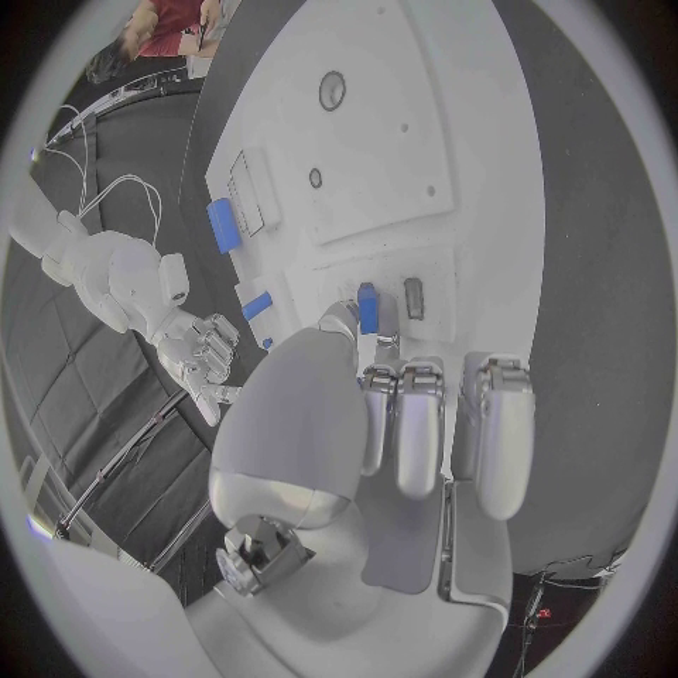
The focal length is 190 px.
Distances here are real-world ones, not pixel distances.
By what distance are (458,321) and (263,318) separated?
25.9cm

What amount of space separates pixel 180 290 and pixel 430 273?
273 mm

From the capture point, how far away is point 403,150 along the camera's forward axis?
83mm

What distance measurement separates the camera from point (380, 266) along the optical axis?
0.418 ft

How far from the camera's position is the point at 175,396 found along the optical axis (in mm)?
500

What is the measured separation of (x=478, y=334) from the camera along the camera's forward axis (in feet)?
0.36

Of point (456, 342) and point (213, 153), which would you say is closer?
point (456, 342)

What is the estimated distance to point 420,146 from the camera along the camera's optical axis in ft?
0.25

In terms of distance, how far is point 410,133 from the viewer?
7.6 centimetres

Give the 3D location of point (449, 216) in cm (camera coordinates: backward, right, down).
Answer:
(-9.1, 6.1, -5.6)

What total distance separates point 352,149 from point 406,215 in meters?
0.05

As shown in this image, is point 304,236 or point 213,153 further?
point 213,153

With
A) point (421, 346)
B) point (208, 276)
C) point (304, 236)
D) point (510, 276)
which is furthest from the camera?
point (208, 276)

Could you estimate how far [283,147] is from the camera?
0.13 m

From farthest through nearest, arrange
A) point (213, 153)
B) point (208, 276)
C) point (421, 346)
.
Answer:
point (208, 276)
point (213, 153)
point (421, 346)

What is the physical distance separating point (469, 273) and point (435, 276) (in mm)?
21

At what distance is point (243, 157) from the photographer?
14.0 cm

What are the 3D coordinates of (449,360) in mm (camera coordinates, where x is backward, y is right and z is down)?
(-132, 81, 13)

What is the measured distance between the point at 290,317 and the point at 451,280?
0.19 m

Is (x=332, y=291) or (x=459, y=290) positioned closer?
(x=459, y=290)

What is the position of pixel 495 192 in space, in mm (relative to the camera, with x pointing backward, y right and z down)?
(-70, 79, -61)

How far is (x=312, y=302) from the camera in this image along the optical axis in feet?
0.68

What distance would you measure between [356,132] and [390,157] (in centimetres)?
2.7
